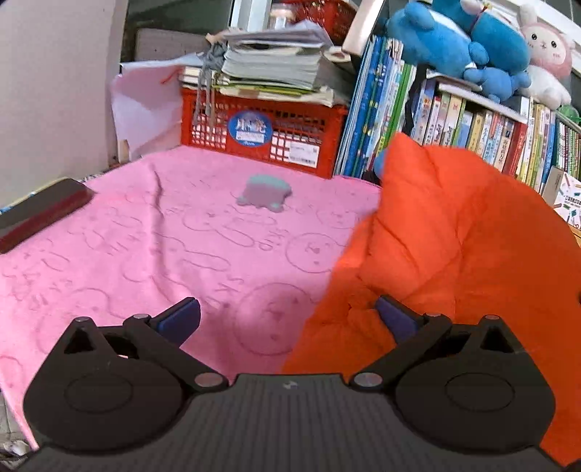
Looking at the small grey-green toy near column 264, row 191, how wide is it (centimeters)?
~6.2 centimeters

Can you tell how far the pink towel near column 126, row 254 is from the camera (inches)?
~9.0 inches

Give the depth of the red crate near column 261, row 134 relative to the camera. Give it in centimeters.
~51.7 centimeters

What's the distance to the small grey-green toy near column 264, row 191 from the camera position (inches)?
~14.5 inches

